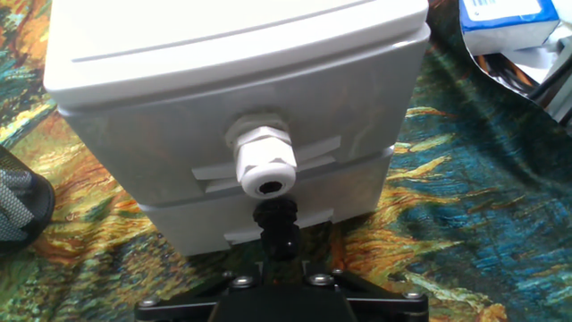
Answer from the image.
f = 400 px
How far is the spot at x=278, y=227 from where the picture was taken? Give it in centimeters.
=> 22.5 cm
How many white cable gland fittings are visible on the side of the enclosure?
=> One fitting.
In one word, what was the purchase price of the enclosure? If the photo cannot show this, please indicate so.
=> Unknown
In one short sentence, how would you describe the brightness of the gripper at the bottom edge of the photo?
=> The gripper appears very dark, with little detail visible.
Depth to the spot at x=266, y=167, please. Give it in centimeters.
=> 17.3 cm
